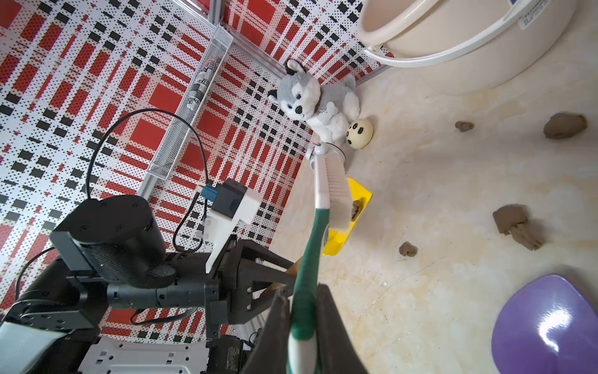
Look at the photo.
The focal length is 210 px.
Relative to the camera, is the surface at (512, 85) farther off than the surface at (267, 184)?
Nope.
How far off is the surface at (361, 154) from whoever took this picture in millimetres?
499 millimeters.
The surface at (512, 85) is how far from the surface at (267, 184) in millimetres?
676 millimeters.
Measure the straight-line distance from the surface at (306, 86) to the surface at (530, 155). Give it in millimetres.
409 millimeters.
Say the depth of the surface at (530, 155). Give it in millimetres.
236 millimeters.
